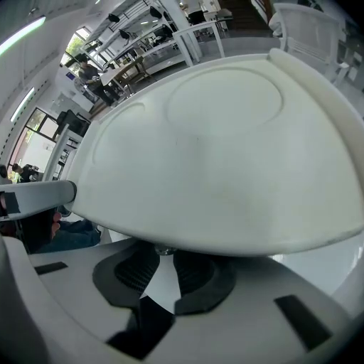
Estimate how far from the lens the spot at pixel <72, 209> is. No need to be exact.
About 94mm
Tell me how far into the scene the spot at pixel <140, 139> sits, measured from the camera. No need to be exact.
About 99mm
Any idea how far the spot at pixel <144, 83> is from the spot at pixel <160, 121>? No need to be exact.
About 3203mm
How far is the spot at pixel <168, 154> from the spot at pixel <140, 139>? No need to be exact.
About 39mm
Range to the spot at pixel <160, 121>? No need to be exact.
About 97mm
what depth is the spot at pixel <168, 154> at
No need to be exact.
About 87mm
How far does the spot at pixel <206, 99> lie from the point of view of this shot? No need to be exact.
About 77mm
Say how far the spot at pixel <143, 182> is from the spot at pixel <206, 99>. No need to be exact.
About 88mm
